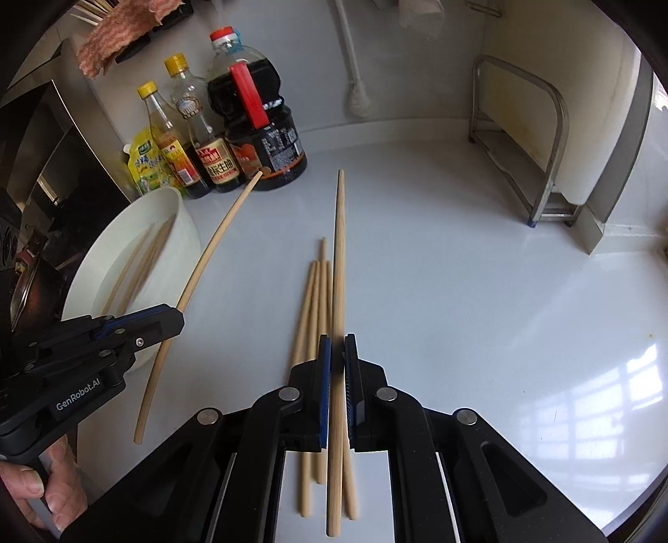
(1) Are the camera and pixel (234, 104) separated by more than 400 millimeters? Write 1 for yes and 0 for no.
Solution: 0
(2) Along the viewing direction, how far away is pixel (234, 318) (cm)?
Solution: 25.1 centimeters
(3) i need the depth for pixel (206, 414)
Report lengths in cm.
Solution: 6.3 centimeters
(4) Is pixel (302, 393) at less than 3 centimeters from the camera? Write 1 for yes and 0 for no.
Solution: 0
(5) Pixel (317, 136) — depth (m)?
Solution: 0.378 meters
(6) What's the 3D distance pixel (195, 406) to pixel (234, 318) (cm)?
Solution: 10.2 centimeters
